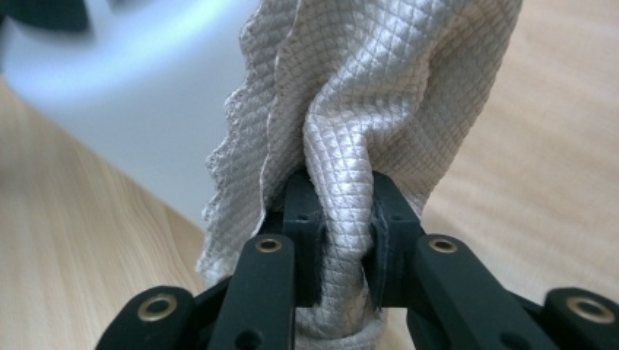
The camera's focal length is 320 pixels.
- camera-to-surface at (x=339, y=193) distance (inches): 3.1
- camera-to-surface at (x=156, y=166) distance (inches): 8.7
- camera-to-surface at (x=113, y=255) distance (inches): 7.5
